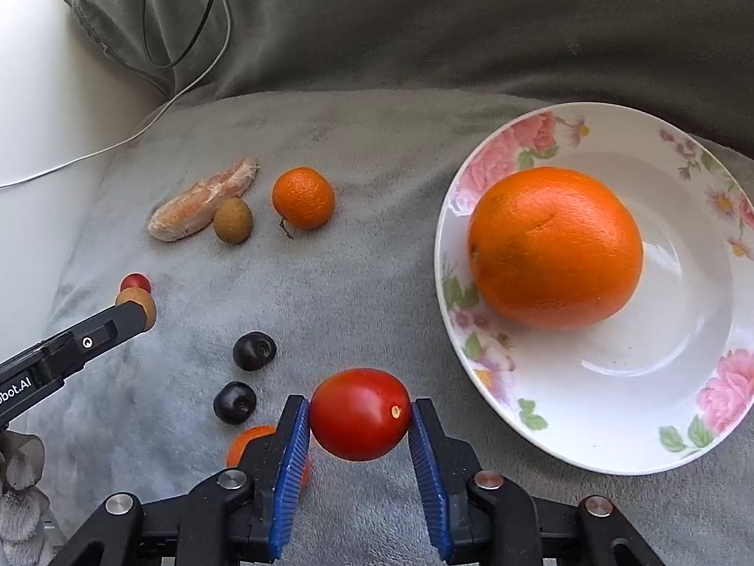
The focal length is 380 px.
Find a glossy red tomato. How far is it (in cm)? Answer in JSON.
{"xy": [360, 415], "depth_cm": 10.9}
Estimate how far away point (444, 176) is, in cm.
19.7
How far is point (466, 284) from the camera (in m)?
0.156
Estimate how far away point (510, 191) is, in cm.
11.9
